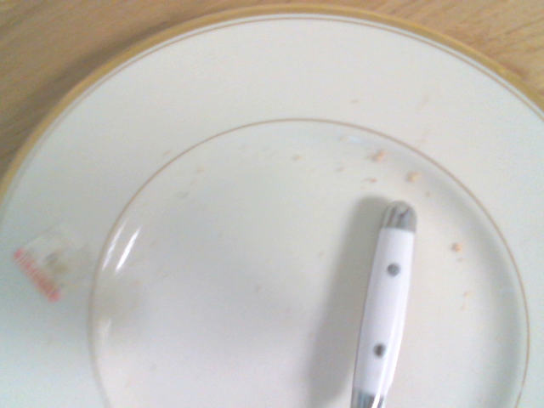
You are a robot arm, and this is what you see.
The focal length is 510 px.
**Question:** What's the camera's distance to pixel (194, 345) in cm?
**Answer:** around 20.8 cm

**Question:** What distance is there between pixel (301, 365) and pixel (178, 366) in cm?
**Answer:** around 4.9 cm

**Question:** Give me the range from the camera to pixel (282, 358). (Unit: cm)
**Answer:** around 20.7 cm

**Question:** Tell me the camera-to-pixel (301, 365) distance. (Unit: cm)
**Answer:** around 20.7 cm

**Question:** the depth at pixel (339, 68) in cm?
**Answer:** around 19.8 cm

